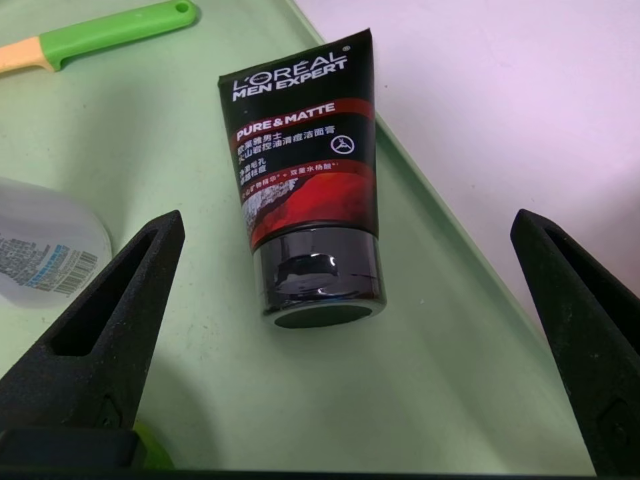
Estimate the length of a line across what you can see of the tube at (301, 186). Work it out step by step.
Actual size ~ 5.4 cm
Endpoints: (241, 199), (376, 172)
Size in the image = sqrt((376 - 241)**2 + (199 - 172)**2) = 138 px
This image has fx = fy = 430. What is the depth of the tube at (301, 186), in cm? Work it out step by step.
Depth = focal length * actual size / size in the image = 430 * 5.4 / 138 = 16.8 cm
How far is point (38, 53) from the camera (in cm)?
20.6
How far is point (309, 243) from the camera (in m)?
0.147
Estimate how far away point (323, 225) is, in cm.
14.9
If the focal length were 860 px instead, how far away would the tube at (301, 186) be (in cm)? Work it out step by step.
Depth = focal length * actual size / size in the image = 860 * 5.4 / 138 = 33.7 cm
